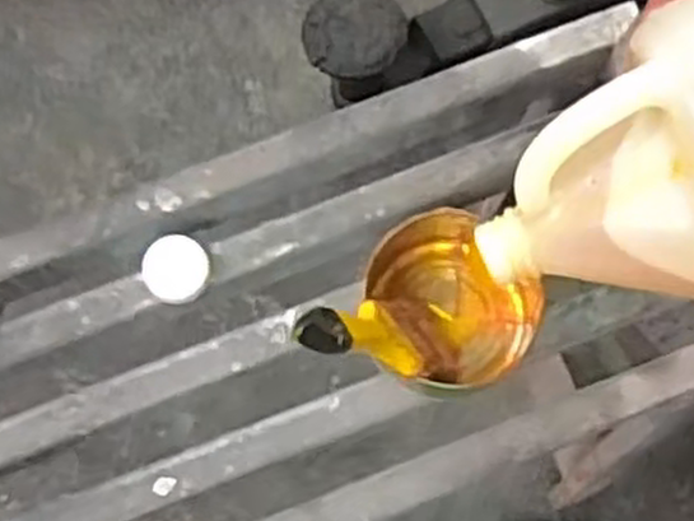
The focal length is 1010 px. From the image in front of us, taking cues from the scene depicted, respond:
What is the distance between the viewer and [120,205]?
642 millimetres

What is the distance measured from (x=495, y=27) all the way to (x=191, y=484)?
2.866 ft

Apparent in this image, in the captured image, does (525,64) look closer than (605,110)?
No

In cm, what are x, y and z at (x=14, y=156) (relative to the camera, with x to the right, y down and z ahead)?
(-45.6, -14.3, 138.9)

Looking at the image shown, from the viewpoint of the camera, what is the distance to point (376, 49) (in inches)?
46.30

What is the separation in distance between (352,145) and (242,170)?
0.236ft

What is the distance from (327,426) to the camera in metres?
0.59

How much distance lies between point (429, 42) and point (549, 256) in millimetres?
867

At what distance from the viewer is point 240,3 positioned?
1.45 m

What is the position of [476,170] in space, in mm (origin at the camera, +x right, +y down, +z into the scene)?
(83, -57, 640)

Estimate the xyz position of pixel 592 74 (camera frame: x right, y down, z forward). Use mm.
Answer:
(167, -126, 683)

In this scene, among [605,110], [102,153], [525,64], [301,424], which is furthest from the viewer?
[102,153]

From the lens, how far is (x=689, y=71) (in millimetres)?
442

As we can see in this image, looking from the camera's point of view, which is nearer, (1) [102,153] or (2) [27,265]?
(2) [27,265]

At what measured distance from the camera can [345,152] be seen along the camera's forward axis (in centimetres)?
65.2

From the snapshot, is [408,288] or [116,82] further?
[116,82]

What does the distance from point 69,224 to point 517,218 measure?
0.30 metres

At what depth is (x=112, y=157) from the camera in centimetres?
139.0

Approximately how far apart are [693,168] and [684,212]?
20mm

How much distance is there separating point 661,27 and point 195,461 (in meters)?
0.35

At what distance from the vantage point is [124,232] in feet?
2.11

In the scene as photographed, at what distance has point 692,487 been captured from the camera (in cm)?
122.3

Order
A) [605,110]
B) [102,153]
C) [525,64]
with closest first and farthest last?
[605,110] → [525,64] → [102,153]
